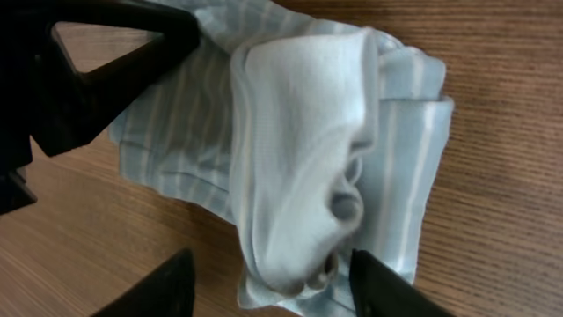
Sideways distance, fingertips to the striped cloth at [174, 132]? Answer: Left 0.057 meters
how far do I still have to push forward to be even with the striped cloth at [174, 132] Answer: Approx. 0.075 meters
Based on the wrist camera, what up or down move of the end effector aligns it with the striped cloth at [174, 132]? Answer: Up 0.019 meters
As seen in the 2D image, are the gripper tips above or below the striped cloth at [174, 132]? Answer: Below
